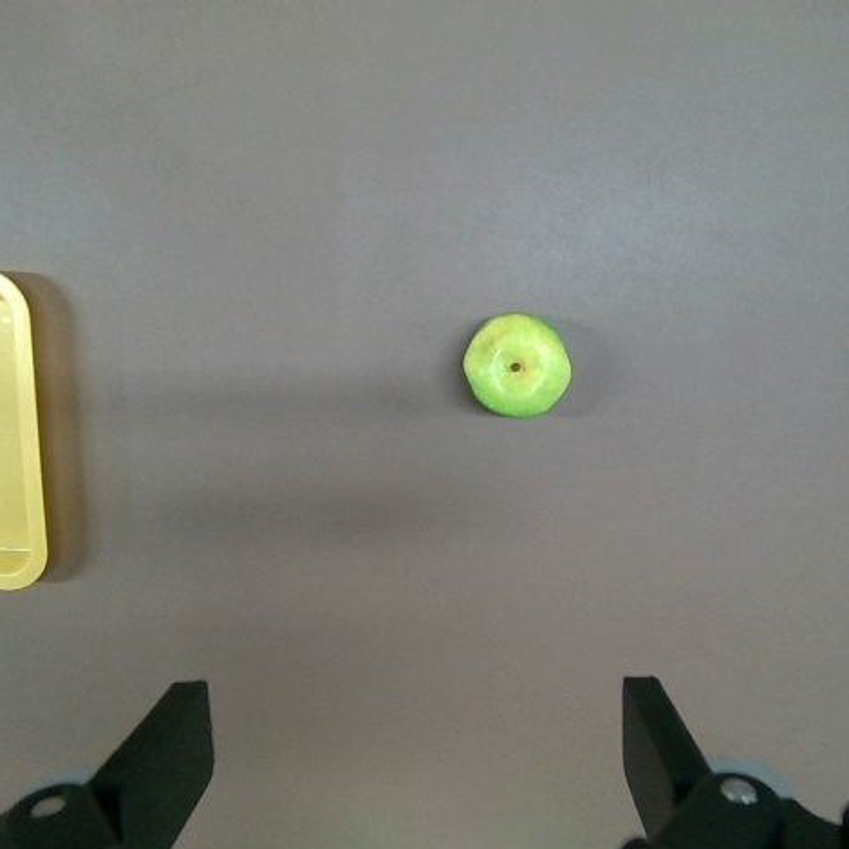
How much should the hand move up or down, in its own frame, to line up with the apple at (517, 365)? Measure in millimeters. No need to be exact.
Up by 71 millimetres.
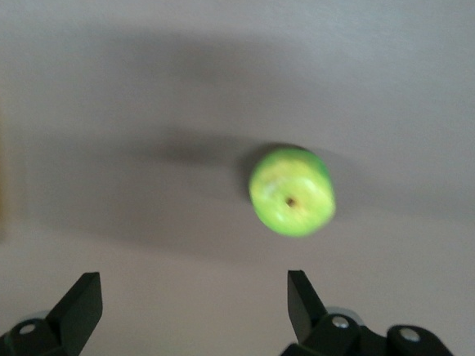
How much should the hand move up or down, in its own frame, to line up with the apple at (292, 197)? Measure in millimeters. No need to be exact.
Up by 14 millimetres.
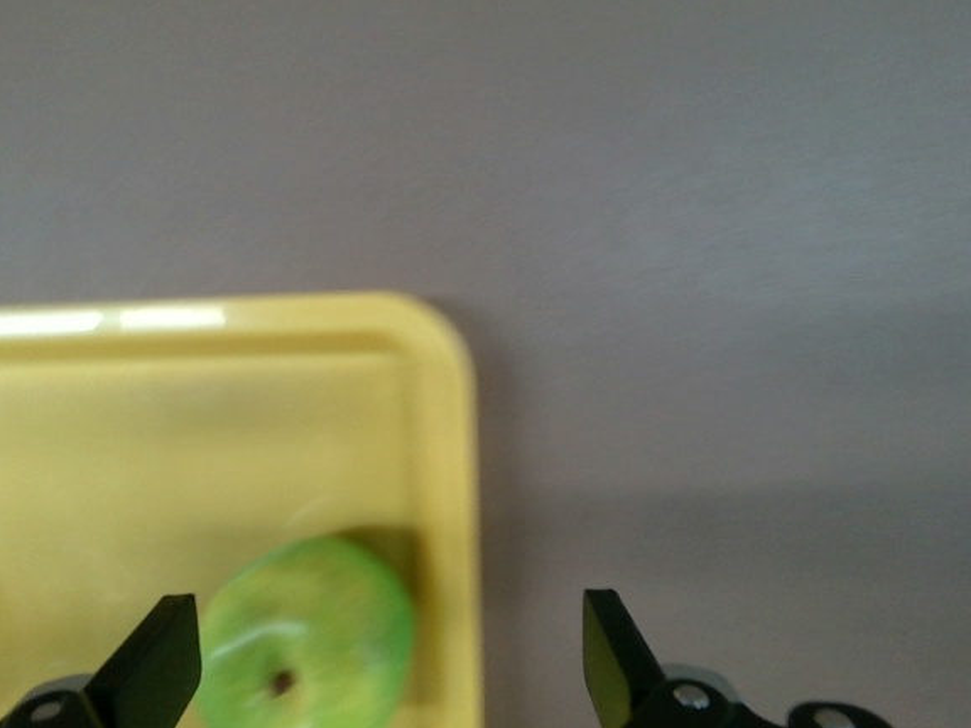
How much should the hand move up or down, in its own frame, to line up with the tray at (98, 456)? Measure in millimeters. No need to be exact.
Up by 5 millimetres.
